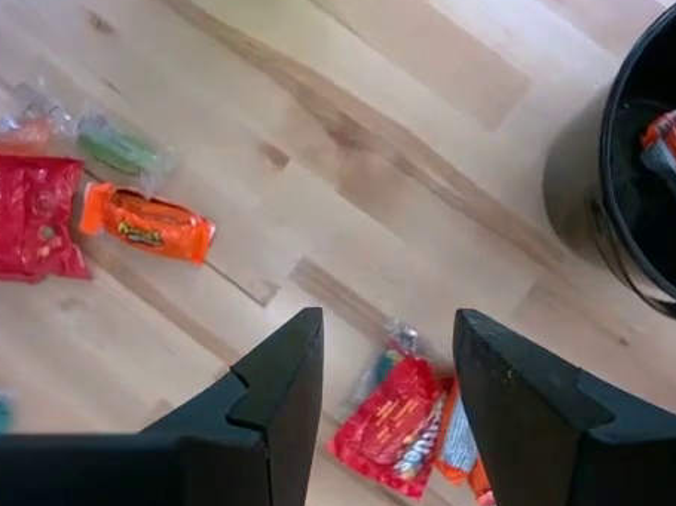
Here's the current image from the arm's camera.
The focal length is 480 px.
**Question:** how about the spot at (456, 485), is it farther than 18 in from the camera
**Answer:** No

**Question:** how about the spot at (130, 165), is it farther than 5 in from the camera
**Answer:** Yes

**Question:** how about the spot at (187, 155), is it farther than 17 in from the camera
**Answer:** No

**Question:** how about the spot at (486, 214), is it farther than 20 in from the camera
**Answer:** No

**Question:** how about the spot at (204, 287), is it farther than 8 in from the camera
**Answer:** Yes

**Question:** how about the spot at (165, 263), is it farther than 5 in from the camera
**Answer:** Yes

